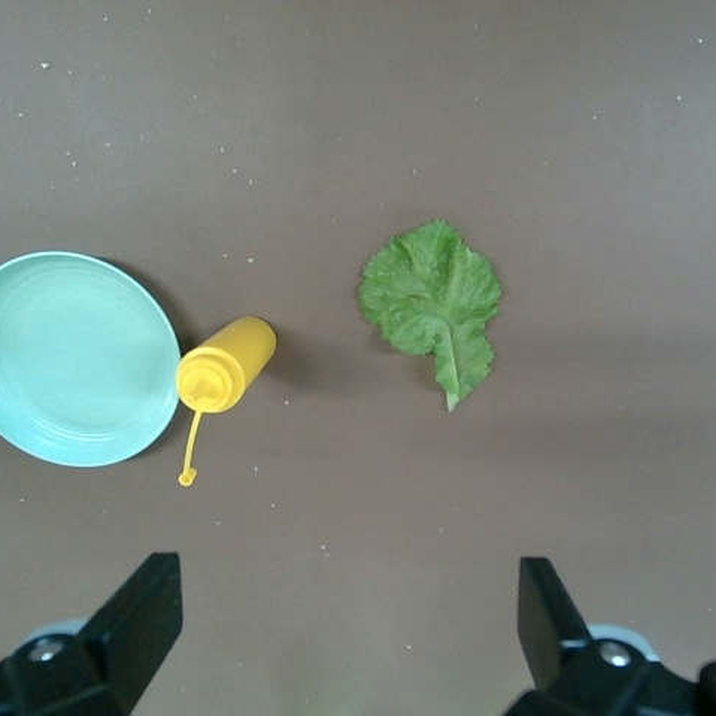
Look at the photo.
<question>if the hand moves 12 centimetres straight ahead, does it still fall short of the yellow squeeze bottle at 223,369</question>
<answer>Yes</answer>
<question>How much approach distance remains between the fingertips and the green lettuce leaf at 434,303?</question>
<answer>The green lettuce leaf at 434,303 lies ahead of the gripper tips, along the gripper axis, by 14.4 inches.</answer>
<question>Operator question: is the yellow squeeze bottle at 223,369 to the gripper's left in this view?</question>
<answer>Yes</answer>
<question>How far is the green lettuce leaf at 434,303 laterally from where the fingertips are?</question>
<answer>Lining my fingers up with the green lettuce leaf at 434,303 takes a sideways move of 2.0 inches right.</answer>
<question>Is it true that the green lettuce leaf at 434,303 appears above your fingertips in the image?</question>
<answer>Yes.</answer>
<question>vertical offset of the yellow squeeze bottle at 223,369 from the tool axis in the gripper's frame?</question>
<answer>For the arm to point straight at the yellow squeeze bottle at 223,369, its up/down shift in the gripper's own frame is 1.1 inches up.</answer>
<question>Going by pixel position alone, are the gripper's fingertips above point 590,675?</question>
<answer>Yes.</answer>
